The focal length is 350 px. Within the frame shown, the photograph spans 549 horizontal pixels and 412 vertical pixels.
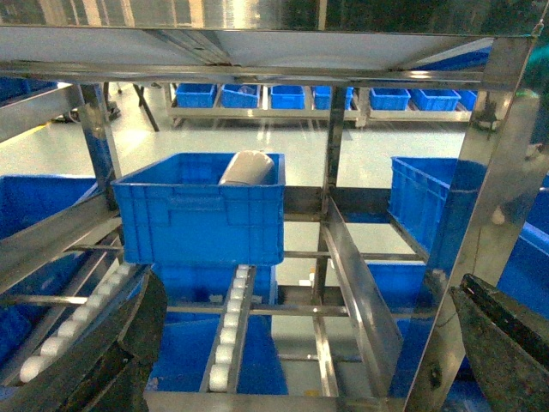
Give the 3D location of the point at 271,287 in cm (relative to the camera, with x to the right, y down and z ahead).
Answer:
(-3.2, 23.8, 110.9)

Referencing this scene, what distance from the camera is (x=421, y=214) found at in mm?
805

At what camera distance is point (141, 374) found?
87 mm

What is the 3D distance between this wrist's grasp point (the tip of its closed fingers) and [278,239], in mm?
585

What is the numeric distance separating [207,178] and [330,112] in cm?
41.6

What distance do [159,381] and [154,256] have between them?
1.409 feet

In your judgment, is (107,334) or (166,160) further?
(166,160)

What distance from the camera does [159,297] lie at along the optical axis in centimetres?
9.6

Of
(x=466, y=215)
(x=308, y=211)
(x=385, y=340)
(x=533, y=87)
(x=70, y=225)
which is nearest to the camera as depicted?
(x=533, y=87)

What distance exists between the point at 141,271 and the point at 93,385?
2.313ft

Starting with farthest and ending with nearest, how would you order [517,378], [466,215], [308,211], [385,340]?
[308,211] > [385,340] > [466,215] > [517,378]

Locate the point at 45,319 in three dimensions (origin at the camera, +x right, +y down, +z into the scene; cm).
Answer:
(-59.1, 26.6, 85.8)

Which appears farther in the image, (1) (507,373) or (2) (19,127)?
(2) (19,127)

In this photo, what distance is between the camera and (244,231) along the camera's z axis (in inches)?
25.98

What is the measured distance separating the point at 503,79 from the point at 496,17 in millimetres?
37

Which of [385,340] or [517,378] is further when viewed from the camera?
[385,340]

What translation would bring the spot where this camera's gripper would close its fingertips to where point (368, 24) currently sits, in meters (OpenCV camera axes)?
(0.036, -0.120, 0.074)

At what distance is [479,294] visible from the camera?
0.089m

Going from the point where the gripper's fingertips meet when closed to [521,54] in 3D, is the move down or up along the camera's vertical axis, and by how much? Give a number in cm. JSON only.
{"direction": "up", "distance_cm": 10.9}

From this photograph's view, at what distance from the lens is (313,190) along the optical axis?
106.0cm

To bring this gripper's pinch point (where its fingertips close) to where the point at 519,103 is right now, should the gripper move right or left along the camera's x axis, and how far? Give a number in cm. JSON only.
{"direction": "right", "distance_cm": 12.6}

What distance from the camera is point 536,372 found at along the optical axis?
0.224 ft

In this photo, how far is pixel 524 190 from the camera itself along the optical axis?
8.61 inches

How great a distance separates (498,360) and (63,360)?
97 millimetres

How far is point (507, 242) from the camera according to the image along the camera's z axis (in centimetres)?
24.0

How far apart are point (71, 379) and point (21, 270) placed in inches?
31.37

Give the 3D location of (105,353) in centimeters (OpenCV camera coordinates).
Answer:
(-3.8, 3.0, 7.4)
